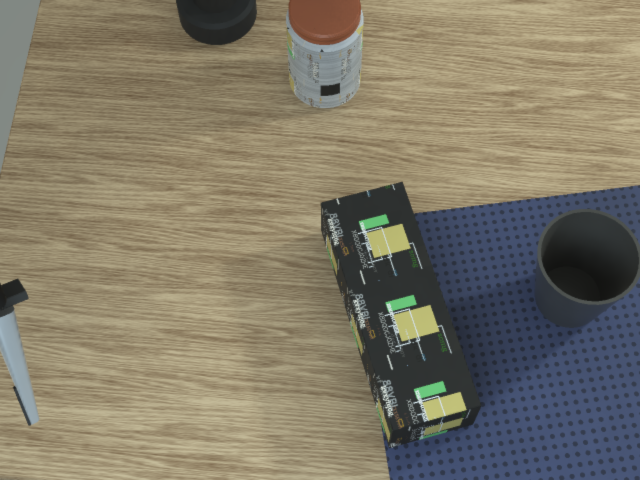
Depth to point x=400, y=318, please. Answer in a sentence. Answer: Measured from the camera, point x=400, y=318 is 943 mm away.
Has the box at x=398, y=315 got more than 400 mm of space between it and the camera? True or false? Answer: True
What is the depth value of the cup at x=584, y=266? Answer in a sentence. Answer: The cup at x=584, y=266 sits 1015 mm from the camera.
Determine whether the jar at x=324, y=50 is located at a distance greater than 410 mm from the camera. True or false? Answer: True
Depth of point x=199, y=288 from the viewer? Answer in a sentence. Answer: The z-distance from the camera to point x=199, y=288 is 1023 mm.
the depth at point x=563, y=441? Answer in a sentence. Answer: From where the picture was taken, point x=563, y=441 is about 960 mm away.
